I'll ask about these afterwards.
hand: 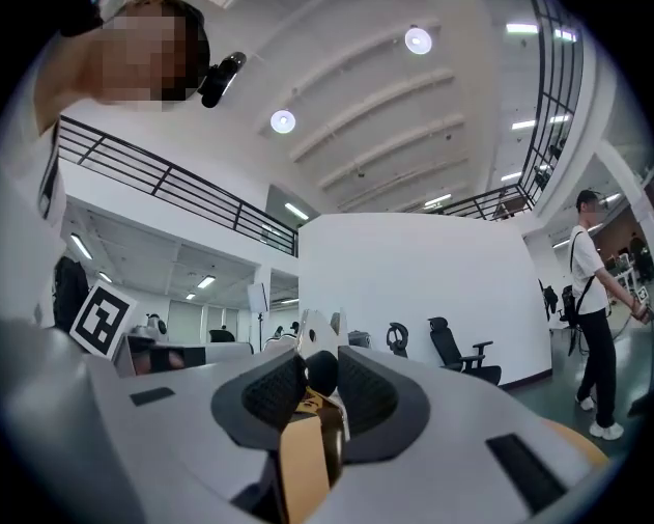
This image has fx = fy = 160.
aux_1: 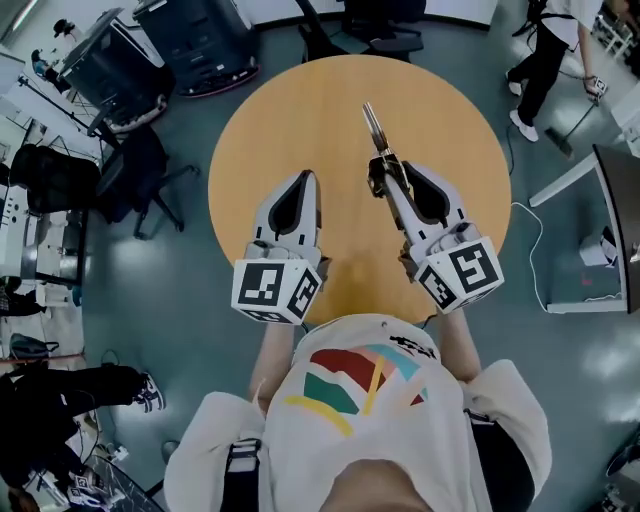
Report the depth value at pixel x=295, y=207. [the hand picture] 5.16 m
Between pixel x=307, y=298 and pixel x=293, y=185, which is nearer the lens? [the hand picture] pixel x=307, y=298
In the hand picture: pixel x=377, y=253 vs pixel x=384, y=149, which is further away pixel x=384, y=149
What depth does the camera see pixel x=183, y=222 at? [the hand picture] 1.84 m
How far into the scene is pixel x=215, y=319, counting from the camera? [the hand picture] 5.58 m
